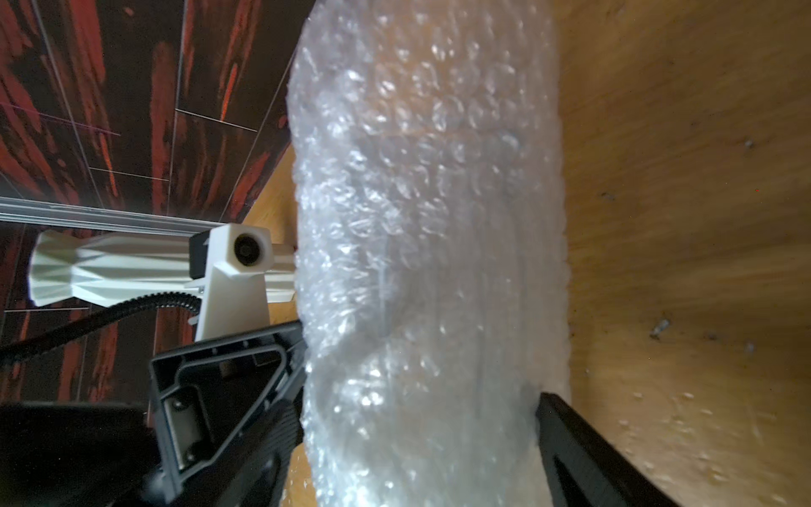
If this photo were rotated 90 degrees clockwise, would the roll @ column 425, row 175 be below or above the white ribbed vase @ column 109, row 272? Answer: Below.
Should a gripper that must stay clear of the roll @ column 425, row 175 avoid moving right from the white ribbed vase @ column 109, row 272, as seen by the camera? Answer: Yes.
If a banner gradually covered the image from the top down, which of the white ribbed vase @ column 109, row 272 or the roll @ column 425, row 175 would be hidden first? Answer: The roll.
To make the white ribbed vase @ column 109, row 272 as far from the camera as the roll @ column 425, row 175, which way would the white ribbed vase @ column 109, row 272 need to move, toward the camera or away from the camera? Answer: Toward the camera.
